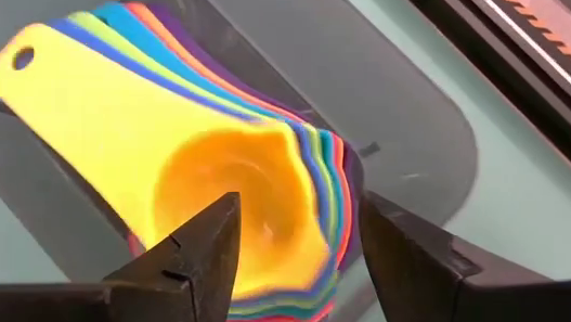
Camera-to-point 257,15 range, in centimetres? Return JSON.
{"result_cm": 19.8}
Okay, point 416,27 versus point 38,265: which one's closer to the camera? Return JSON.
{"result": "point 38,265"}
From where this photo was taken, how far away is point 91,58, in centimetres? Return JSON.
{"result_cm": 12.2}
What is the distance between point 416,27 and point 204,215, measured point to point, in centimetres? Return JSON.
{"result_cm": 18.2}
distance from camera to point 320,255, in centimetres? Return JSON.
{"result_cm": 11.8}
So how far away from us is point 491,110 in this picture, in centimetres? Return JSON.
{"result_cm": 20.5}
